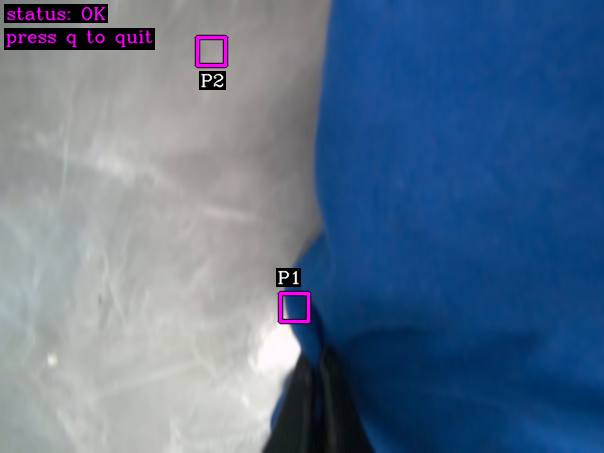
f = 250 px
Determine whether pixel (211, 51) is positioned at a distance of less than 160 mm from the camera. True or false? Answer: True
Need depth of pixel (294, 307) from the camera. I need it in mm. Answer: 93 mm
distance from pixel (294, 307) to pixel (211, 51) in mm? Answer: 84 mm
